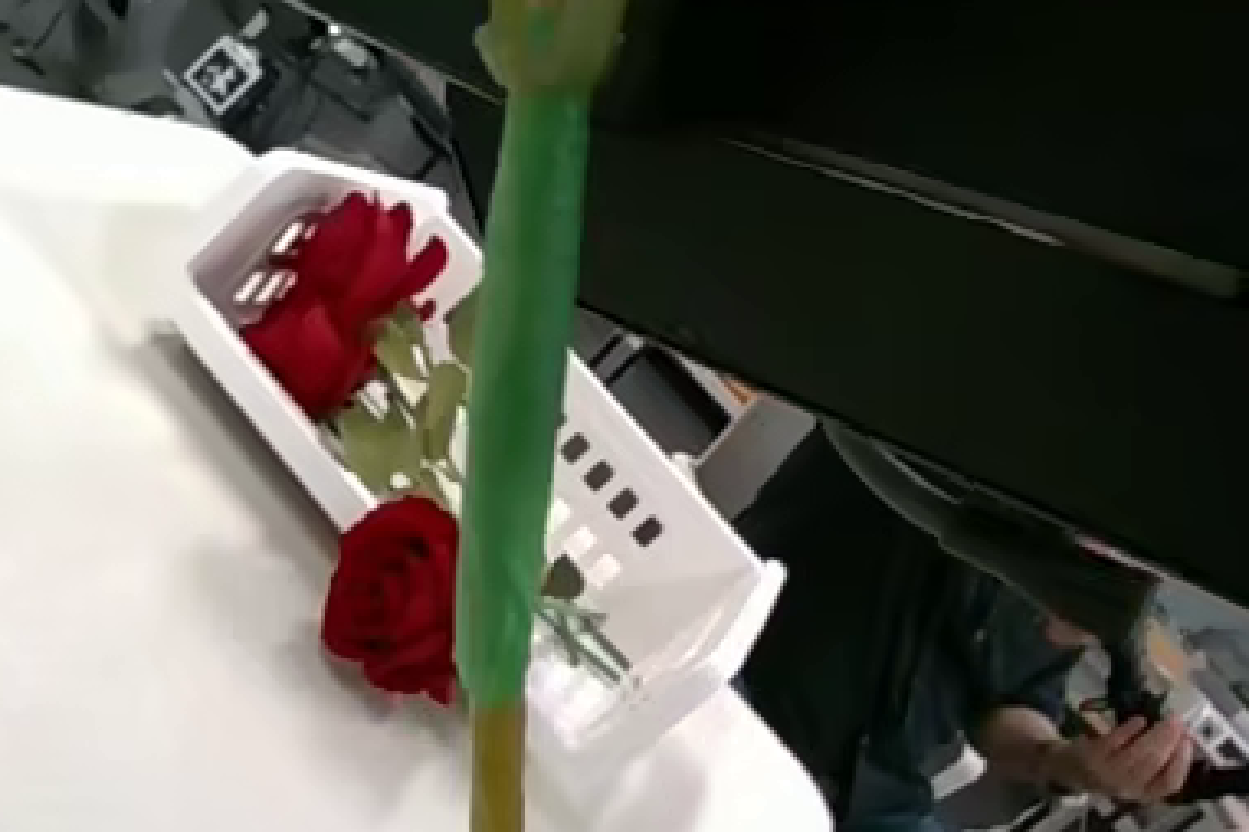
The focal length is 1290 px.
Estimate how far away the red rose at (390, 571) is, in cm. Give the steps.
True size ≈ 8.6 cm
Edges: (387, 688), (392, 501)
Size in pixels = √((392 - 387)² + (688 - 501)²) = 187 px
Depth = focal length · true size / size in pixels = 1290 · 8.6 / 187 = 59.3 cm
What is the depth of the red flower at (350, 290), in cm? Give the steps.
True size ≈ 11.6 cm
Edges: (273, 368), (412, 229)
Size in pixels = √((412 - 273)² + (368 - 229)²) = 197 px
Depth = focal length · true size / size in pixels = 1290 · 11.6 / 197 = 76.0 cm
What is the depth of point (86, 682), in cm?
46.9
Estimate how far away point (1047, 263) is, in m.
0.096
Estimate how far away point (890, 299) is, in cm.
10.7
